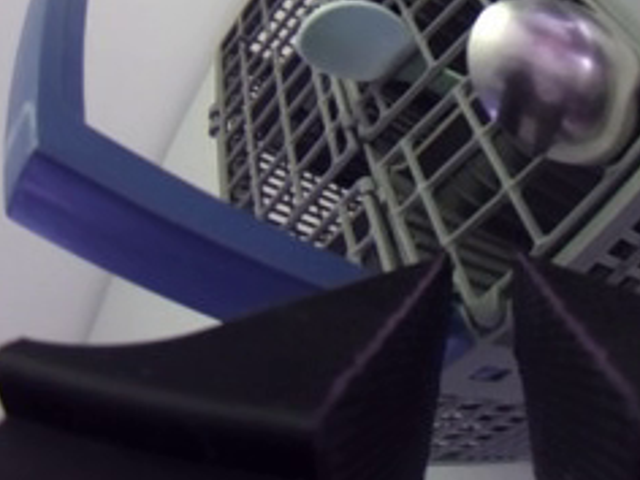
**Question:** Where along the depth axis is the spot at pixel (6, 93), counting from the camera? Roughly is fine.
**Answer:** roughly 0.61 m

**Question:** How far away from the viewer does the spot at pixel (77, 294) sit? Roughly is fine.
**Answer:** roughly 0.75 m

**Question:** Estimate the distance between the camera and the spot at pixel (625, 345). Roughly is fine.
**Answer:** roughly 0.06 m

